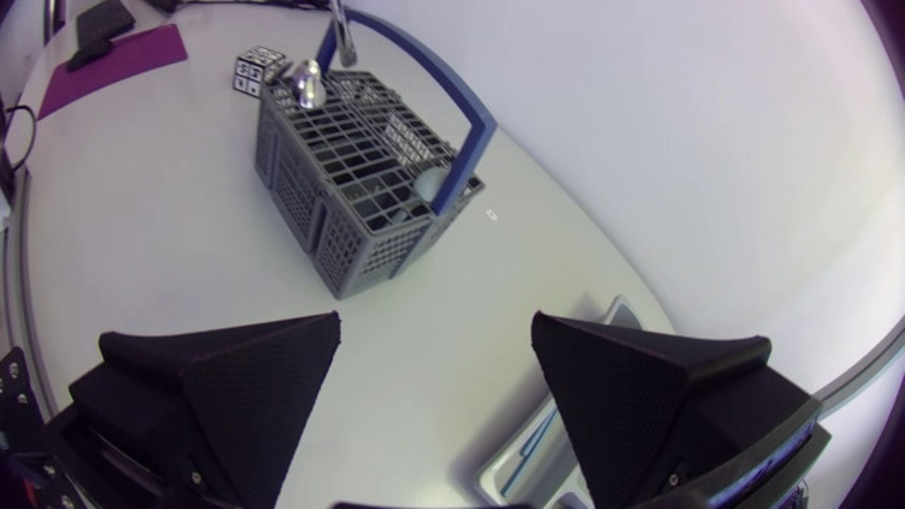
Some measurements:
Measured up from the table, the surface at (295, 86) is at 130 mm.
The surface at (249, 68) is 46 mm above the table.
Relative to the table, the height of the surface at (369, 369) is 0 mm.
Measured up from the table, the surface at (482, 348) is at 0 mm.
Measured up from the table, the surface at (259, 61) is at 59 mm.
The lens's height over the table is 293 mm.
